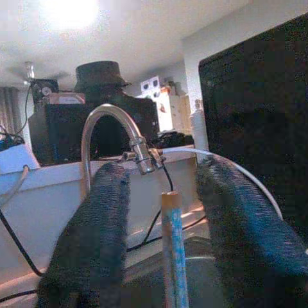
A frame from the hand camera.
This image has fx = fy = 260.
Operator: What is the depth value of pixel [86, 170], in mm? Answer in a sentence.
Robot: The camera sees pixel [86, 170] at a depth of 512 millimetres.
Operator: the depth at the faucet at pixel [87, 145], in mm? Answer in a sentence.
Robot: From the lens, the faucet at pixel [87, 145] is about 500 millimetres away.
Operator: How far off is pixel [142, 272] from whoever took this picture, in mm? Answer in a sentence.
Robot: The camera sees pixel [142, 272] at a depth of 539 millimetres.
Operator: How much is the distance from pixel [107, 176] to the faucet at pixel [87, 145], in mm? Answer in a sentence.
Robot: A string stretched from pixel [107, 176] to the faucet at pixel [87, 145] would measure 428 millimetres.
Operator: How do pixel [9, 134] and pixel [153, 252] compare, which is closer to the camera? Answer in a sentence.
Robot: Of pixel [153, 252] and pixel [9, 134], the one nearer the lens is pixel [9, 134].
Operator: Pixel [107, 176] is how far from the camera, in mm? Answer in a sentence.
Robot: The distance between the lens and pixel [107, 176] is 88 millimetres.
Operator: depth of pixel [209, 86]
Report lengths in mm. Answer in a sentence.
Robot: The depth of pixel [209, 86] is 649 millimetres.
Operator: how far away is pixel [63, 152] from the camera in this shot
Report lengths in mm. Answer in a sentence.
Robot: From where the picture was taken, pixel [63, 152] is about 621 millimetres away.
